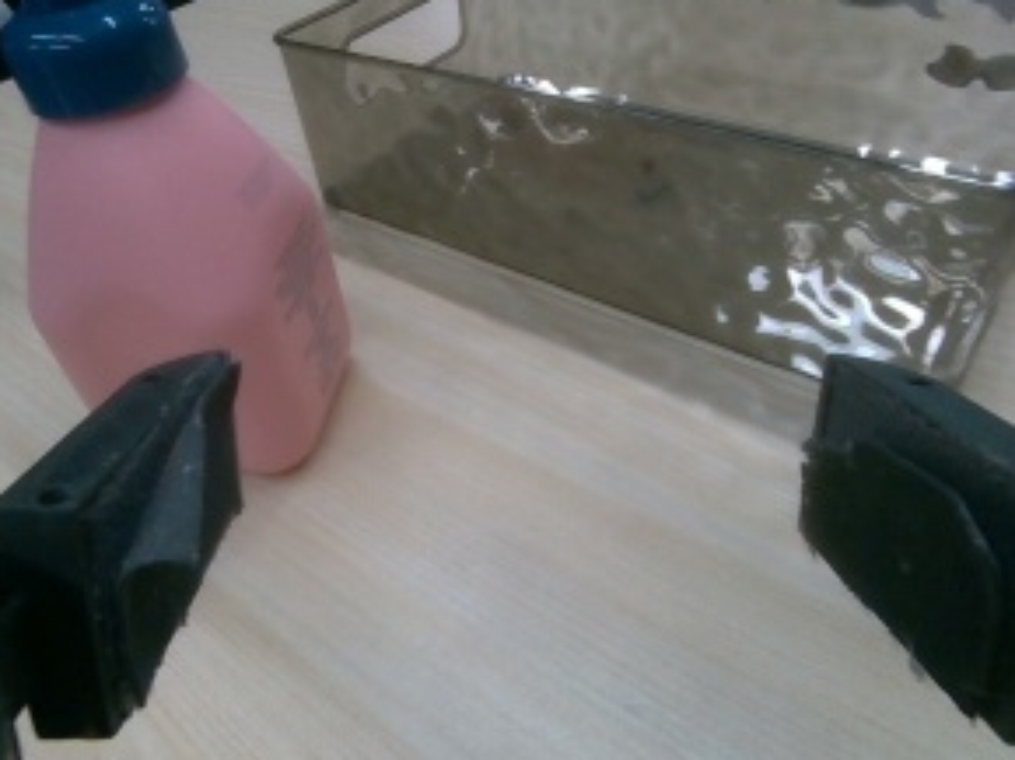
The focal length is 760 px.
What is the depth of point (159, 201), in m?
0.176
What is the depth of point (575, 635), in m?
0.184
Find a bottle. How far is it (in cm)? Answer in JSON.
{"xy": [180, 260], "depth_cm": 18.0}
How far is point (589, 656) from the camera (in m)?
0.180
